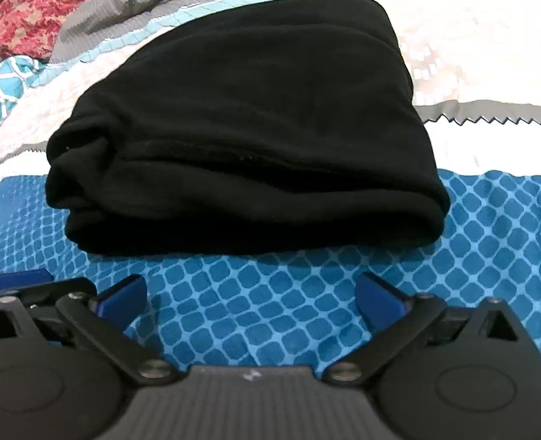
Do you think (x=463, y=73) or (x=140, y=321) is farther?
(x=463, y=73)

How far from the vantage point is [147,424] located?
42 mm

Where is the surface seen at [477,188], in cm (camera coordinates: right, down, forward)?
(10.6, -1.4, 13.9)

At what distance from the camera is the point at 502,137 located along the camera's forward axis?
14.8 cm

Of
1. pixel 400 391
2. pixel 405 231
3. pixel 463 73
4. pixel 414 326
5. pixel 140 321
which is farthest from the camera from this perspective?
pixel 463 73

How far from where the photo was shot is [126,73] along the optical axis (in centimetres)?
18.3

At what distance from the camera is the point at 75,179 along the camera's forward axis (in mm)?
148

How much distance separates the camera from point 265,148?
0.436 ft

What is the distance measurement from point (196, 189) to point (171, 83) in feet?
0.25

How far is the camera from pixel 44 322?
66mm

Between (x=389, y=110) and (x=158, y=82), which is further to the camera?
(x=158, y=82)

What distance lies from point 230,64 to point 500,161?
0.531 ft

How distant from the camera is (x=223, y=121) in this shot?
14.6cm

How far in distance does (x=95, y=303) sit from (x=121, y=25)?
786mm

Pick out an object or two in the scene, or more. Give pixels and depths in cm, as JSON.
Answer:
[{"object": "patterned bedspread", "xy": [472, 225], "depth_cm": 12.9}]

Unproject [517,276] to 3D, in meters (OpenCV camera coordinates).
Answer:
(0.109, 0.026, 0.108)

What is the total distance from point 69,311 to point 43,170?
0.983 ft

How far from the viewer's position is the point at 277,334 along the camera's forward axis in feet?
0.43
